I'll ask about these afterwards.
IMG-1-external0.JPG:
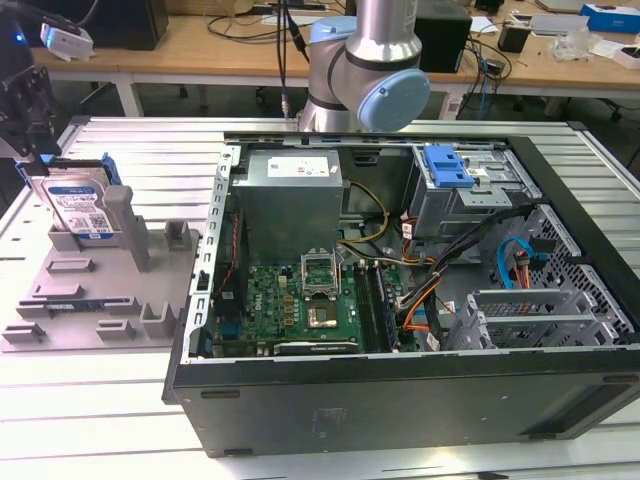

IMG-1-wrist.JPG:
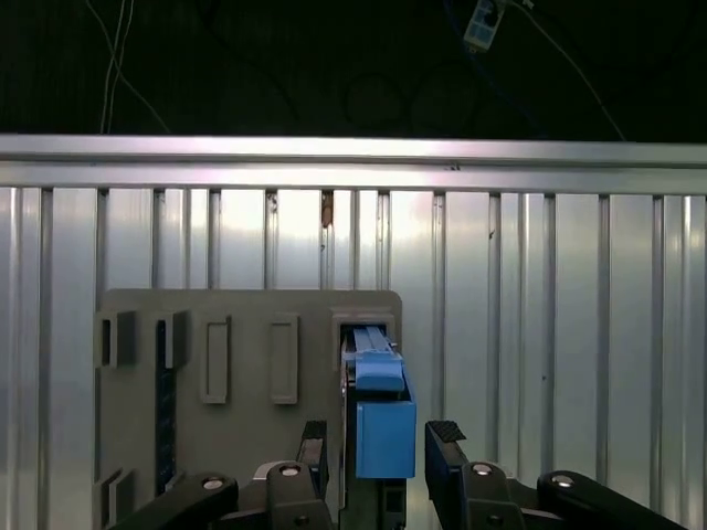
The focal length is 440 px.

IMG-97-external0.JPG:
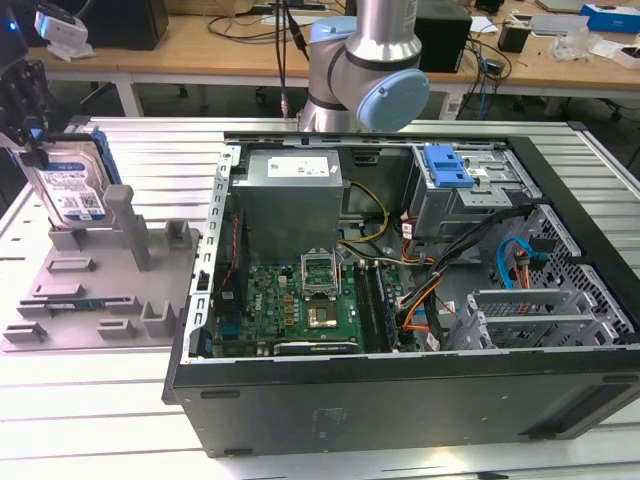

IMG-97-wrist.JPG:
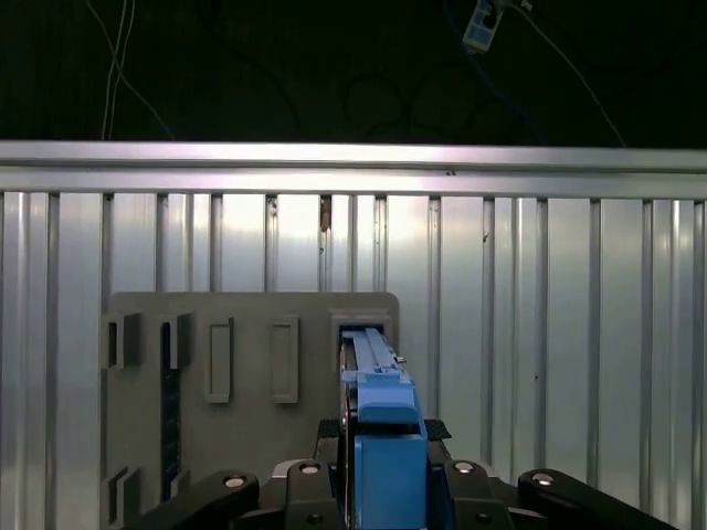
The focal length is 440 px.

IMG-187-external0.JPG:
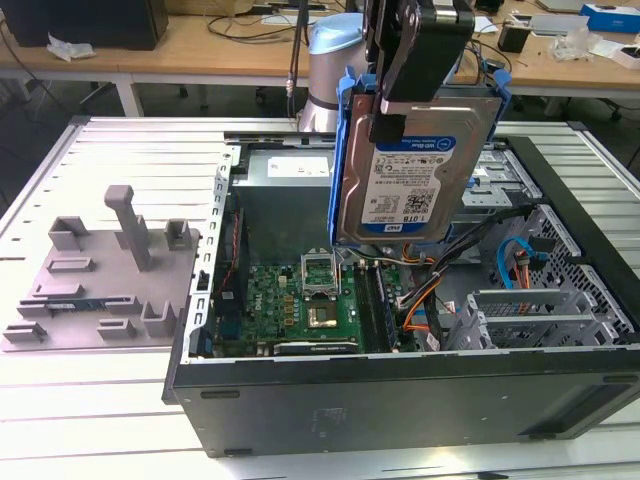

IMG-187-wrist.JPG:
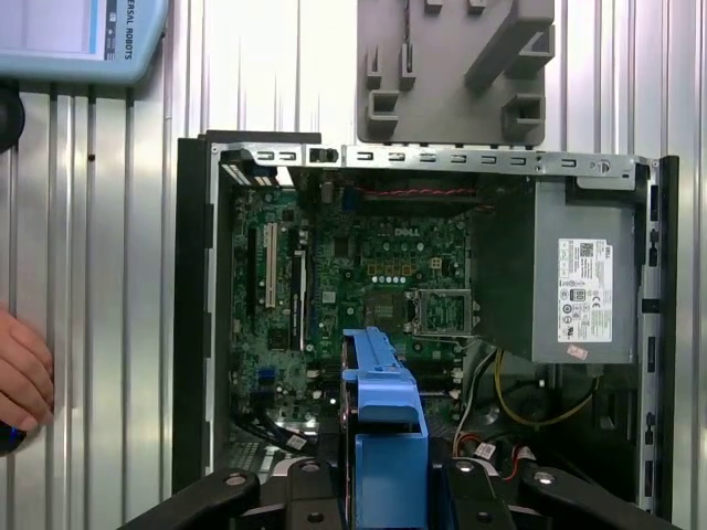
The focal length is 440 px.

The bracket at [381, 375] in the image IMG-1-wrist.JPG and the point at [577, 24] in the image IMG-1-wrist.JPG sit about 52.8in from each other.
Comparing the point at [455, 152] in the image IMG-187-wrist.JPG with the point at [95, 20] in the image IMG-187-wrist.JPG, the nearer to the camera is the point at [455, 152] in the image IMG-187-wrist.JPG.
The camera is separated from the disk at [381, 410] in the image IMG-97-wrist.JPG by 5.1in.
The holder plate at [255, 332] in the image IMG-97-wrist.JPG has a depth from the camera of 12.2in.
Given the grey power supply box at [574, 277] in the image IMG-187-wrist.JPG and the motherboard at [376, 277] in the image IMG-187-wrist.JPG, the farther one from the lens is the motherboard.
